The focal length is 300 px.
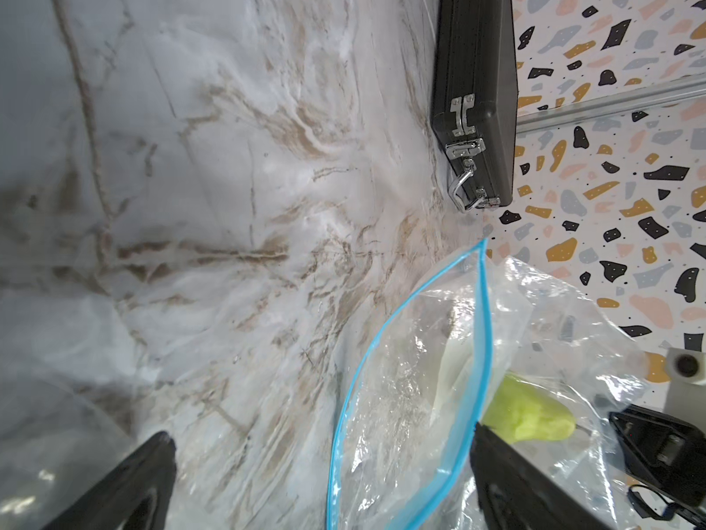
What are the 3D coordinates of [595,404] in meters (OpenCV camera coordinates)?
(0.239, 0.130, 0.319)

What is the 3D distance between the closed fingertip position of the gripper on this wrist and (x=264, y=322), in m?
0.063

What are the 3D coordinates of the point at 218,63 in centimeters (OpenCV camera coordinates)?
(-5.4, -7.4, 11.4)

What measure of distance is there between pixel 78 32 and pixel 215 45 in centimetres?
4.7

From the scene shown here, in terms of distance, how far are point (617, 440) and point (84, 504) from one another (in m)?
0.430

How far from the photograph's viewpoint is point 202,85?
109 millimetres

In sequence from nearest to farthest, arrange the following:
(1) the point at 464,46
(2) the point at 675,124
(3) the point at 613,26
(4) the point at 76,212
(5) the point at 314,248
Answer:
(4) the point at 76,212 < (5) the point at 314,248 < (1) the point at 464,46 < (3) the point at 613,26 < (2) the point at 675,124

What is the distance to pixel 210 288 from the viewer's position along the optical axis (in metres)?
0.113

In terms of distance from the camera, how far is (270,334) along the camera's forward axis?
142 millimetres

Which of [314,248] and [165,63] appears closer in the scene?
[165,63]

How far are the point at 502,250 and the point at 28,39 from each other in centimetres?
82.2

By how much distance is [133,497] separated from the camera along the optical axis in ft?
0.221

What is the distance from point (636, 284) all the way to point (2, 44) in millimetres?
873

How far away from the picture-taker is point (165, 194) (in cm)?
9.7

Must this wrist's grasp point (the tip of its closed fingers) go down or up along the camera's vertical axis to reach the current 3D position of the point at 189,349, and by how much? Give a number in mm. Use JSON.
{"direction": "up", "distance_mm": 24}

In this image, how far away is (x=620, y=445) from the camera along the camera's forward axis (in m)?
0.319

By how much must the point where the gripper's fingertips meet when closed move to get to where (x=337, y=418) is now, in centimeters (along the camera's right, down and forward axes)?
(-0.1, 4.4, 10.5)

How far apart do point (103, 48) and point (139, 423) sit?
0.109 metres

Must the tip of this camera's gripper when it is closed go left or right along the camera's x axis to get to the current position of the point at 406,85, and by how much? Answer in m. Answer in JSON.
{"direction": "right", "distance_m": 0.058}

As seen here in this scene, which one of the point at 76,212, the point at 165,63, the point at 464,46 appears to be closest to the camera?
the point at 76,212

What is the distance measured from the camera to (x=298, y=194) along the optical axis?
15.9 centimetres

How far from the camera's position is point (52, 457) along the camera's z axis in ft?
0.233

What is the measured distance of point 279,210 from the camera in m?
0.146

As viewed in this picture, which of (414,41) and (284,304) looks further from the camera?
(414,41)

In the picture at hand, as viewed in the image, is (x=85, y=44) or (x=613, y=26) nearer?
(x=85, y=44)

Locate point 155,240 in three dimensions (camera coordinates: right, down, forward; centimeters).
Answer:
(-6.7, -0.8, 9.4)

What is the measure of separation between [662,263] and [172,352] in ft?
2.787
